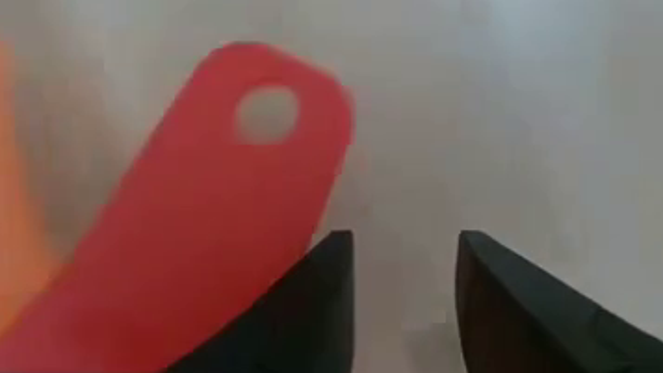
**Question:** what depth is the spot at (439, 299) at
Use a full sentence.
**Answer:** In this image, the depth of the spot at (439, 299) is roughly 5.9 in.

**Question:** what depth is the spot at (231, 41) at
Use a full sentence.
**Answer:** In this image, the depth of the spot at (231, 41) is roughly 5.7 in.

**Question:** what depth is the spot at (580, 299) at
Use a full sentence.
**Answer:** In this image, the depth of the spot at (580, 299) is roughly 3.0 in.

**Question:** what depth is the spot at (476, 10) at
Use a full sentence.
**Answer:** In this image, the depth of the spot at (476, 10) is roughly 5.4 in.

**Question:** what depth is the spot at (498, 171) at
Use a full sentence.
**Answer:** In this image, the depth of the spot at (498, 171) is roughly 5.7 in.

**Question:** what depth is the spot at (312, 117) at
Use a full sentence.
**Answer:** In this image, the depth of the spot at (312, 117) is roughly 5.6 in.

